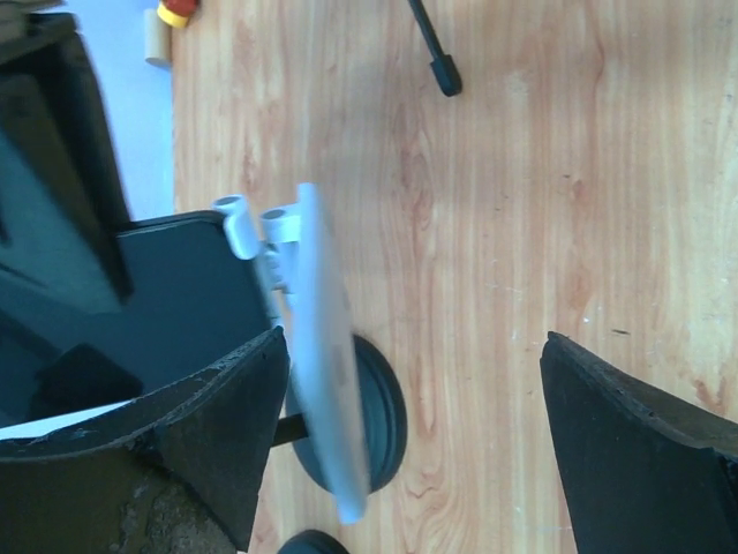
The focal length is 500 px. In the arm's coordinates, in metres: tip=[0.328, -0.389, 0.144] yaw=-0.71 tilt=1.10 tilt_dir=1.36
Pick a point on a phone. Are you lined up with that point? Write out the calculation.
Phone: at (28, 360)
Spot straight below the gripper: (414, 340)
Gap right in the picture ≈ -0.110 m
Gap up in the picture ≈ -0.012 m
Picture right, in the arm's axes = (cos(yaw), sin(yaw)) = (cos(-0.71), sin(-0.71)) = (0.758, -0.652)
Picture up, in the arm's axes = (-sin(yaw), cos(yaw)) = (0.652, 0.758)
Move = gap right × picture right + gap up × picture up = -0.110 × (0.758, -0.652) + (-0.012) × (0.652, 0.758) = (-0.091, 0.063) m
Target = tip + move = (0.328, -0.389) + (-0.091, 0.063) = (0.237, -0.326) m
Distance to move = √((-0.091)² + 0.063²) = 0.111 m
Lined up (within 0.02 m)? 0.111 ≥ 0.02, so no
